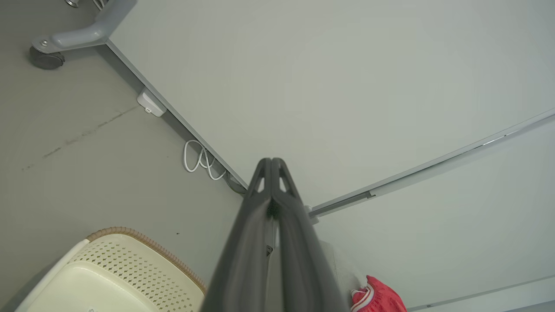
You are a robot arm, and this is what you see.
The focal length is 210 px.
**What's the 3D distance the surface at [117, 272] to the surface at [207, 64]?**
563 mm

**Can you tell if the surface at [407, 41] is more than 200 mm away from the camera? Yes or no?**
yes

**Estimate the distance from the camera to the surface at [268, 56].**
609 mm

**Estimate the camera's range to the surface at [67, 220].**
406 mm

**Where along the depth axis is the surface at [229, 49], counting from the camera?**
606 mm

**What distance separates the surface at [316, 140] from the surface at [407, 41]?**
385 mm

